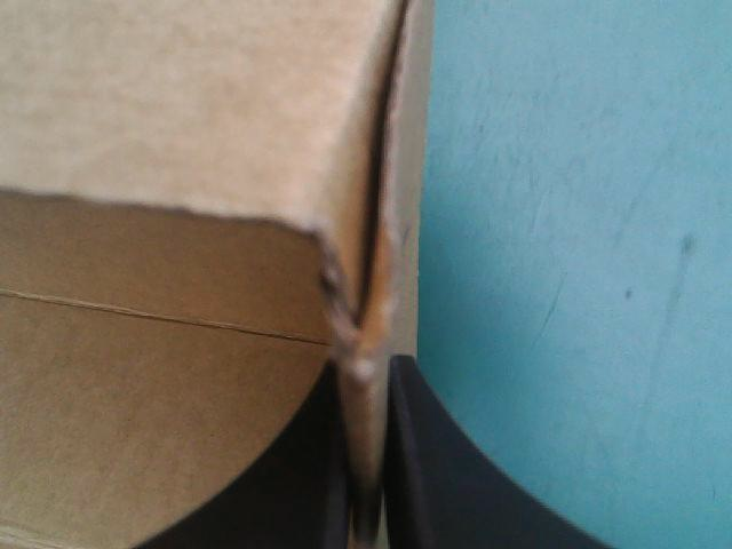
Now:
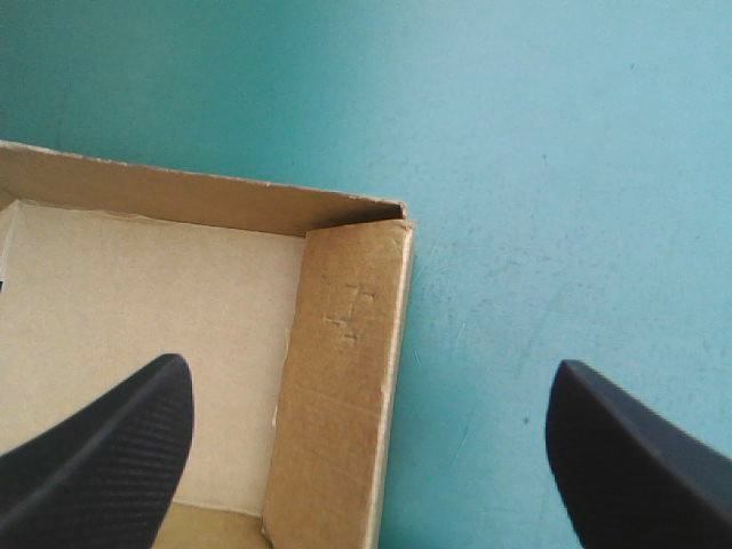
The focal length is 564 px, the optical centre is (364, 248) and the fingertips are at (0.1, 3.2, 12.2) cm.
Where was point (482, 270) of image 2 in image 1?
[571, 123]
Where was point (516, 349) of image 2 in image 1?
[615, 213]
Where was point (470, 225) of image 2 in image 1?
[555, 71]
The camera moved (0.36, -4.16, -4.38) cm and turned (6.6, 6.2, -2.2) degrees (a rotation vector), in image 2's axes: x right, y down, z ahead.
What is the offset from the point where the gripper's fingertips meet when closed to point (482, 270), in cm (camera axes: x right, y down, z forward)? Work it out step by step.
Same point in image 1: (571, 123)
Lens distortion: small
Corrected for the turn = (571, 123) rotated by (-6.6, -6.2, 2.2) degrees = (504, 199)
Shift in y = 199 − 270 = -71 px
Pixels from centre = 199 − 248 = -49 px
Depth = (focal length × move down − pixels from centre × move ahead) ÷ shift = (564 × (-4.16) − (-49) × (-4.38)) ÷ (-71) = (-2346.24 − 214.62) ÷ (-71) = -2560.86 ÷ (-71) = 36.1 cm
Right of the camera = (x − centre x) × depth ÷ focal length = (482 − 364) × 36.1 ÷ 564 = 7.6 cm
Down from the camera = (y − centre y) × depth ÷ focal length = (270 − 248) × 36.1 ÷ 564 = 1.4 cm
Offset = (right, down, depth) − fingertips = (7.6, 1.4, 36.1) − (0.1, 3.2, 12.2) = (7.5, -1.8, 23.9) cm
Would the fingertips close on that exact spot? no
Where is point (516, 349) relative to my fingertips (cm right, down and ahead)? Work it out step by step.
Same point in image 1: (615, 213)
Lens distortion: small
Corrected for the turn = (615, 213) rotated by (-6.6, -6.2, 2.2) degrees = (545, 286)
Shift in y = 286 − 349 = -63 px
Pixels from centre = 286 − 248 = 38 px
Depth = (focal length × move down − pixels from centre × move ahead) ÷ shift = (564 × (-4.16) − 38 × (-4.38)) ÷ (-63) = (-2346.24 − (-166.44)) ÷ (-63) = -2179.8 ÷ (-63) = 34.6 cm
Right of the camera = (x − centre x) × depth ÷ focal length = (516 − 364) × 34.6 ÷ 564 = 9.3 cm
Down from the camera = (y − centre y) × depth ÷ focal length = (349 − 248) × 34.6 ÷ 564 = 6.2 cm
Offset = (right, down, depth) − fingertips = (9.3, 6.2, 34.6) − (0.1, 3.2, 12.2) = (9.2, 3.0, 22.4) cm
Would the fingertips close on that exact spot? no
